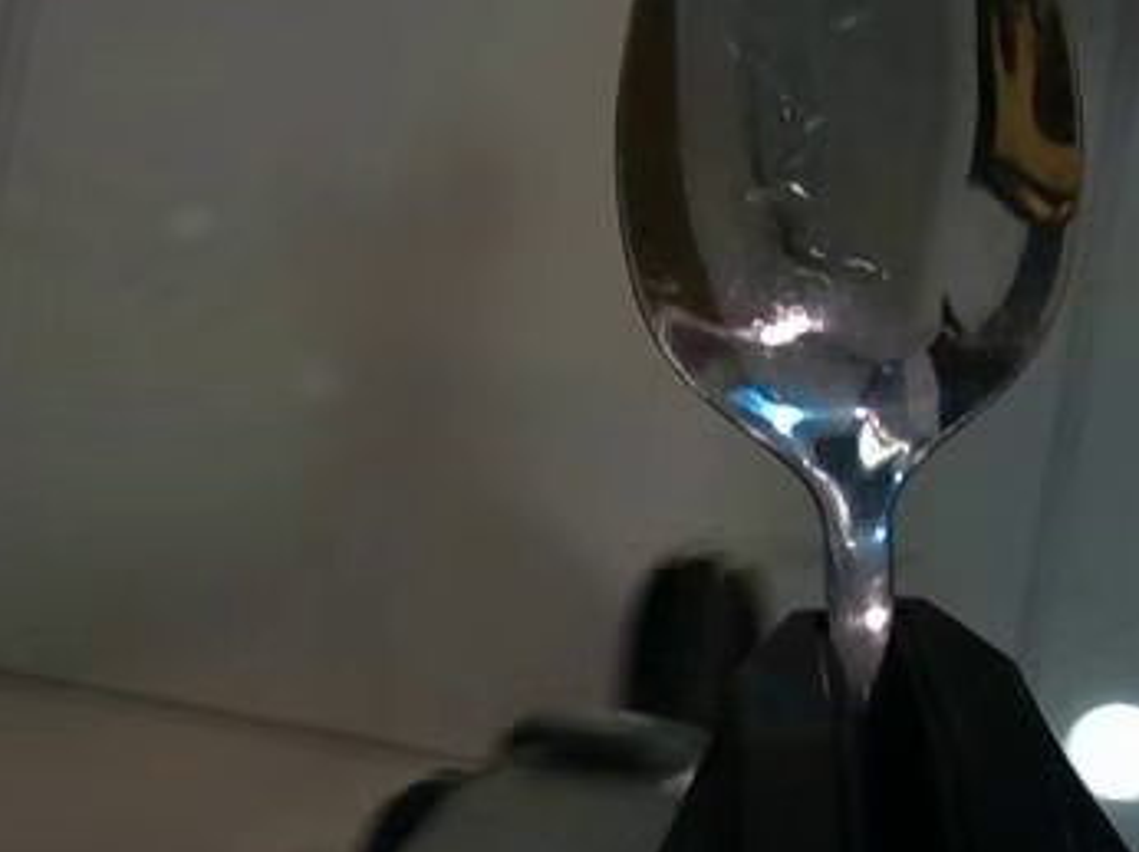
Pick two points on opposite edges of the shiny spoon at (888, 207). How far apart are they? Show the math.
Physical size ≈ 4.2 cm
Edge pixels: (620, 207), (1074, 207)
Size in pixels = 1074 - 620 = 454 px
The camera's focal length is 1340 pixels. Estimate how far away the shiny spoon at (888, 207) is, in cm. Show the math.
Distance from the camera = focal length · physical size / size in pixels = 1340 · 4.2 / 454 = 12.4 cm
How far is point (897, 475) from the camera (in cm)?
11.9
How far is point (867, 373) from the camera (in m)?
0.120
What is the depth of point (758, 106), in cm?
12.0
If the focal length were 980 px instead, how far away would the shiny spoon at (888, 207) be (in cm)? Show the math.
Distance from the camera = focal length · physical size / size in pixels = 980 · 4.2 / 454 = 9.1 cm
